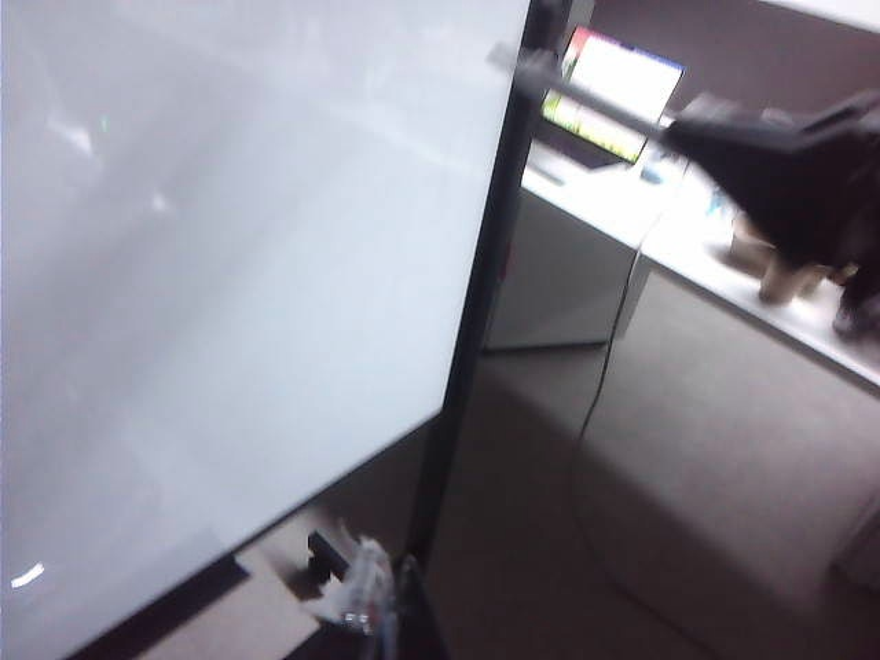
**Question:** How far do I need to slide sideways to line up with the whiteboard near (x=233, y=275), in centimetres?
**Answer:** 14.9 centimetres to the left

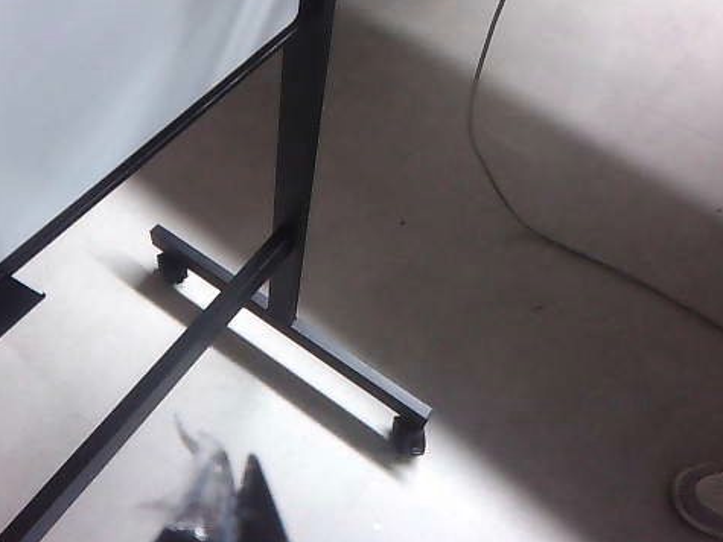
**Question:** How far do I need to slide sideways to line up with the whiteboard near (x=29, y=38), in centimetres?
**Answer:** 12.9 centimetres to the left

